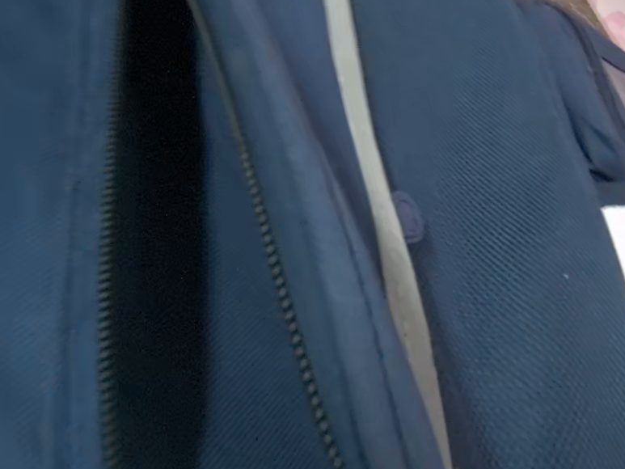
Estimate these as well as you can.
Operator: Give me the depth of pixel x=56, y=183.
Robot: The z-distance from the camera to pixel x=56, y=183 is 4.7in.
Operator: Where along the depth axis is pixel x=570, y=347, counting from the camera?
Robot: From where the picture was taken, pixel x=570, y=347 is about 5.1in away.
Operator: Estimate the distance from the camera to pixel x=56, y=177.
Robot: In camera coordinates, pixel x=56, y=177 has a depth of 4.8in.
Operator: What's the distance from my viewpoint to pixel x=341, y=52?
Robot: The scene depth at pixel x=341, y=52 is 5.8in.
Operator: Give me the depth of pixel x=40, y=222.
Robot: The distance between the lens and pixel x=40, y=222 is 4.6in.
Operator: Identify the one closer to the camera: pixel x=543, y=175 or pixel x=57, y=82.
Robot: Between pixel x=543, y=175 and pixel x=57, y=82, the one that comes first in depth is pixel x=57, y=82.
